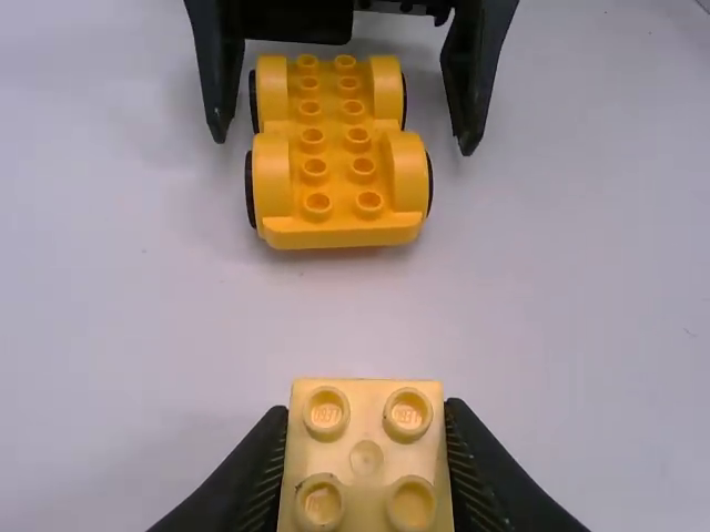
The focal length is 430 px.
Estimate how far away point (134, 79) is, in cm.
19.9
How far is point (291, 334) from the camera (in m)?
0.136
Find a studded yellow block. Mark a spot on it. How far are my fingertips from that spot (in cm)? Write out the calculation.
Where the fingertips would meet: pixel (366, 427), depth ≈ 9.5 cm
Studded yellow block: pixel (366, 468), depth ≈ 8.0 cm
Ahead = object depth − fingertip depth = 8.0 − 9.5 = -1.5 cm
Right of the fingertips ≈ 0.0 cm
Down from the fingertips ≈ 0.3 cm
Total distance = √(ahead² + right² + down²) = √((-1.5)² + 0.0² + 0.3²) = 1.5 cm
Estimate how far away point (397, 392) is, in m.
0.085
